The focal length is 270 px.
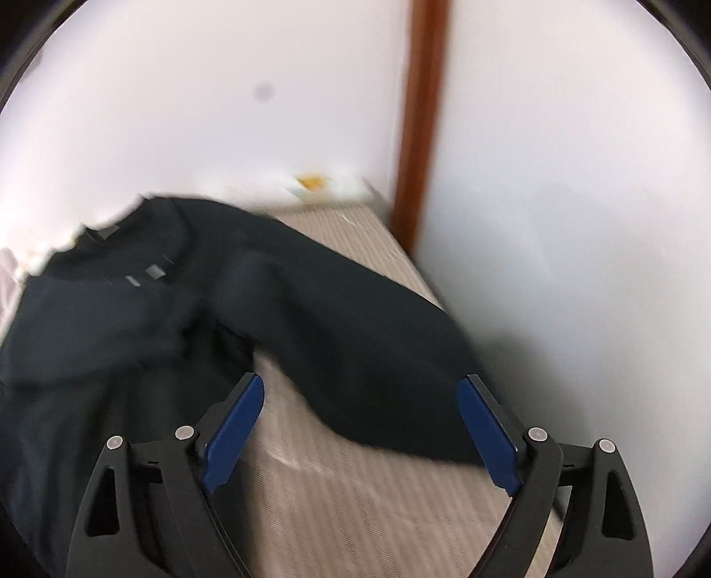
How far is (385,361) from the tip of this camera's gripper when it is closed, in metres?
0.085

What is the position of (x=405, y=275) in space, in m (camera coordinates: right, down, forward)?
(0.050, -0.031, 0.298)

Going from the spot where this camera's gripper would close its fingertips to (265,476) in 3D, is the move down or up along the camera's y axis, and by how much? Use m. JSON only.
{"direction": "down", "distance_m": 0.082}

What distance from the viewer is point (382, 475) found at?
0.163 metres

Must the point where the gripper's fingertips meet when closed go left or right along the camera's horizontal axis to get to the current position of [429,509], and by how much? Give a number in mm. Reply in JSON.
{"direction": "right", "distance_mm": 47}

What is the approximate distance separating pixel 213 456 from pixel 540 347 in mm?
312

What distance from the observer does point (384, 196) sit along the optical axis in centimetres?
47.8

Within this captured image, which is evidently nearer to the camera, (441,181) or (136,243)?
(136,243)

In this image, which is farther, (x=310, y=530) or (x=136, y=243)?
(x=136, y=243)

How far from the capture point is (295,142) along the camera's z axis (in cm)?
35.7

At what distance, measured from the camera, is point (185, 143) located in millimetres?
296

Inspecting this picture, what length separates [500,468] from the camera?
0.211ft

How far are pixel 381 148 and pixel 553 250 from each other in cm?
31.8

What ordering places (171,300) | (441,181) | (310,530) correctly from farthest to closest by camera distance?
(441,181) > (171,300) > (310,530)

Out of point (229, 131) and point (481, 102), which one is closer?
point (481, 102)

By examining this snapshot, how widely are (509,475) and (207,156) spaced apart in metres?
0.473

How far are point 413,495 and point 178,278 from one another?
1.081 ft

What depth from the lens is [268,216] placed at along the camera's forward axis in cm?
34.5

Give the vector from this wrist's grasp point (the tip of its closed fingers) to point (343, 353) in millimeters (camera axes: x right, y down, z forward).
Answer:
(-15, 4, 89)

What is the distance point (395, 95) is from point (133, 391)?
0.523 meters

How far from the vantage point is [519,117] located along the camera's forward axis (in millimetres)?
211

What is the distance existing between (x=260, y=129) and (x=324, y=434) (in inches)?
15.85

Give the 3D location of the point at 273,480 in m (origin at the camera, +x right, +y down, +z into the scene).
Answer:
(-0.058, 0.120, 0.150)

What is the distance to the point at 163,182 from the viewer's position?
32.0 centimetres

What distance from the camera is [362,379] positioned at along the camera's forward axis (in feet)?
0.673

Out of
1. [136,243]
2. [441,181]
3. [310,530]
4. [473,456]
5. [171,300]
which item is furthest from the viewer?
[441,181]

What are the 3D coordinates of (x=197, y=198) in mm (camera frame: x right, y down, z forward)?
(-256, -166, 351)
